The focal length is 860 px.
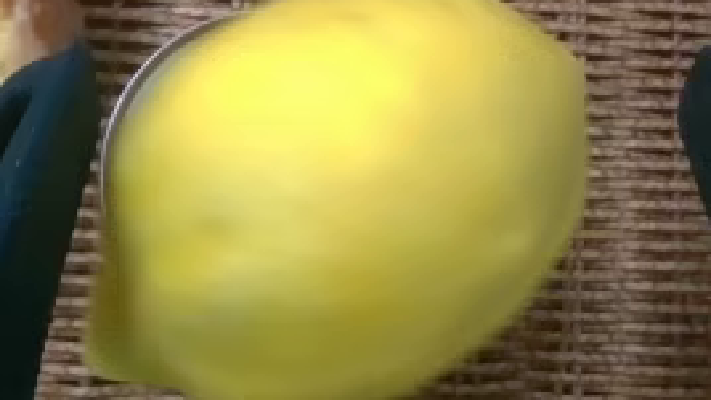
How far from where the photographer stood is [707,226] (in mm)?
232

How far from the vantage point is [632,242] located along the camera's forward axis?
22.8cm

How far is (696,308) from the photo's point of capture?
9.06 inches

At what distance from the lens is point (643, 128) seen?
229mm

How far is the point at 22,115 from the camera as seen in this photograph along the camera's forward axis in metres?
0.107

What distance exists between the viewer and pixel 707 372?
0.755ft

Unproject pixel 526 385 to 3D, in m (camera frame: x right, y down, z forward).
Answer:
(0.042, 0.046, 0.220)

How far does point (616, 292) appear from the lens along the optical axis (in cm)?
22.6

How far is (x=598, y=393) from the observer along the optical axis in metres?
0.225

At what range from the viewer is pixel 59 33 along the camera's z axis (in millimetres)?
155
